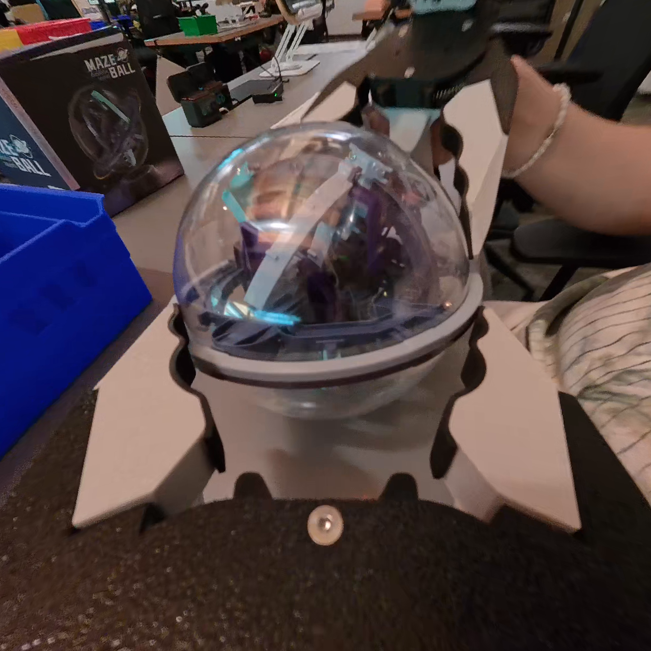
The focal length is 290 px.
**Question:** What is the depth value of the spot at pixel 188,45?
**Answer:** 258.7 cm.

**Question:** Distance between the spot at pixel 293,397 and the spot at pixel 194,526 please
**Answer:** 7.0 cm.

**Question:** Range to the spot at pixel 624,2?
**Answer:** 73.9 cm.

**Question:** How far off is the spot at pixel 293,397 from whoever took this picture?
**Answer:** 11.9 cm.

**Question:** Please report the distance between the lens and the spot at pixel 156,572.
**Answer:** 4.5 cm.

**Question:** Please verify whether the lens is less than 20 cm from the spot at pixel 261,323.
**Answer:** Yes.

